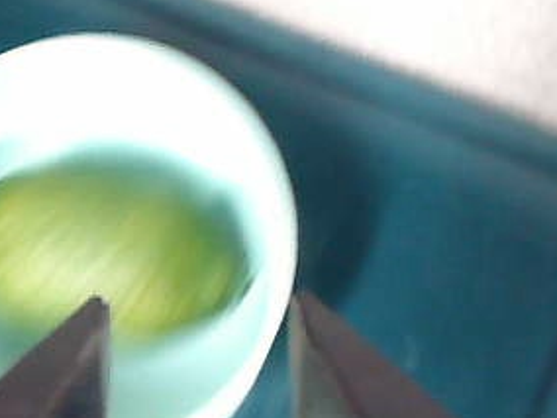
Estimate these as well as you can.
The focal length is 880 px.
**Question:** From the camera, how far is the tray at (x=475, y=236)?
**Answer:** roughly 0.284 m

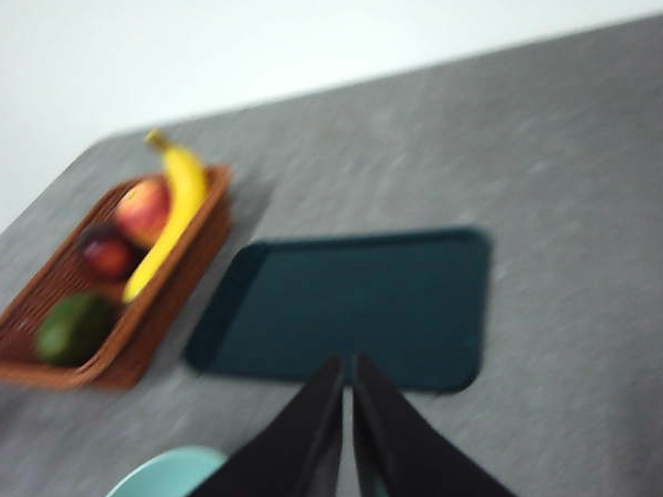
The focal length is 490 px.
**Question:** From the camera, how far is the tray at (x=347, y=302)?
**Answer:** roughly 0.433 m

